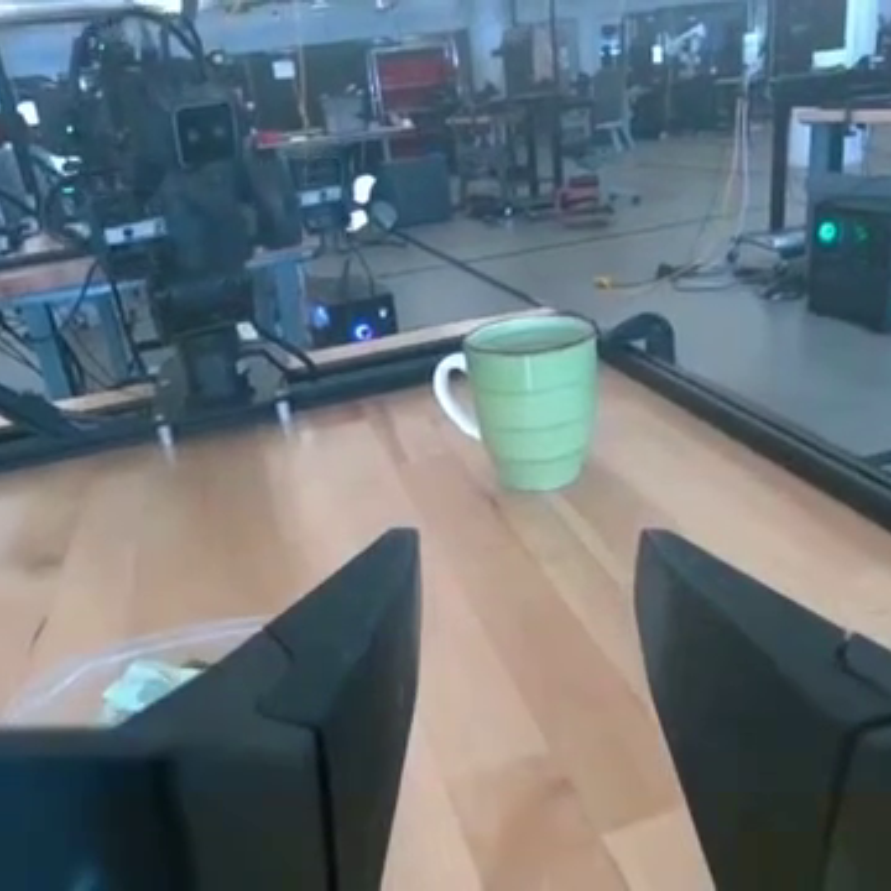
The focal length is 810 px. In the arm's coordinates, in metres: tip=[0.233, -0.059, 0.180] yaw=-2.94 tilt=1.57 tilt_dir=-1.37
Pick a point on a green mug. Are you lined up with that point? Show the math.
Green mug: at (528, 357)
Where the gripper would land if it went straight down: below the picture
Gap right in the picture ≈ 0.021 m
Gap up in the picture ≈ 0.394 m
Picture right, in the arm's axes = (cos(yaw), sin(yaw)) = (cos(-2.94), sin(-2.94)) = (-0.980, -0.200)
Picture up, in the arm's axes = (-sin(yaw), cos(yaw)) = (0.200, -0.980)
Move = gap right · picture right + gap up · picture up = 0.021 · (-0.980, -0.200) + 0.394 · (0.200, -0.980) = (0.058, -0.390) m
New position = tip + move = (0.233, -0.059) + (0.058, -0.390) = (0.291, -0.449) m
Distance to move = √(0.058² + (-0.390)²) = 0.394 m
Lined up (within 0.02 m)? 0.394 ≥ 0.02, so no
